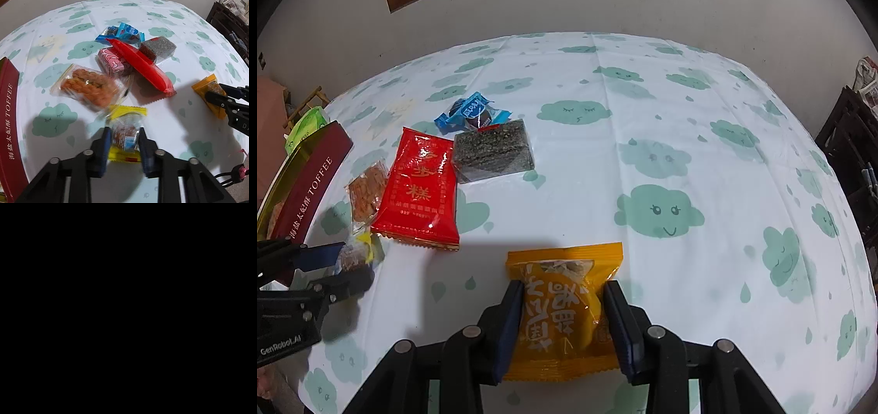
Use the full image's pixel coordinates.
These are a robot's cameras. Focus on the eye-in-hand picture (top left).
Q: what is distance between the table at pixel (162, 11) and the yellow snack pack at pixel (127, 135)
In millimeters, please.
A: 425 millimeters
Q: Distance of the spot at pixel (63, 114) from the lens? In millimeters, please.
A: 132 millimeters
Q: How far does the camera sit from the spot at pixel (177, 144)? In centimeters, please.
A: 12.6 centimeters
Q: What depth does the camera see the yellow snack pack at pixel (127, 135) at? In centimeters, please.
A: 10.8 centimeters
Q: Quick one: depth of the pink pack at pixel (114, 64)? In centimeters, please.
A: 13.9 centimeters
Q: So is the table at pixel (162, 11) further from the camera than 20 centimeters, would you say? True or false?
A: true
